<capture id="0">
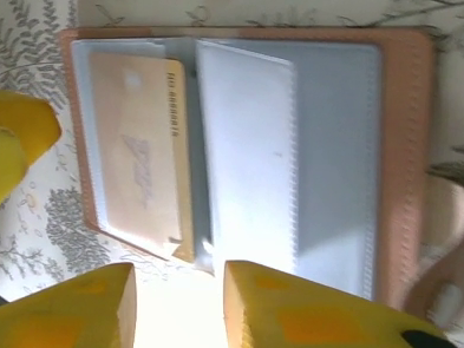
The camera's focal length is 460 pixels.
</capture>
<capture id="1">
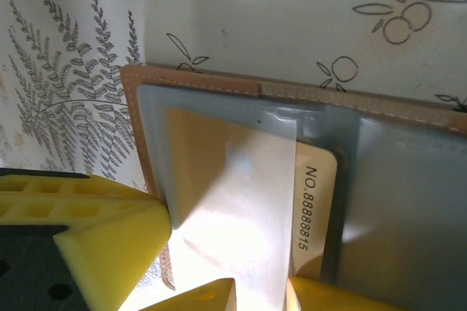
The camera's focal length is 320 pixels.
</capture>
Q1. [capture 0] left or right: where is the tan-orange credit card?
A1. left

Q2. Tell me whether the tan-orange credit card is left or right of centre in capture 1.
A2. right

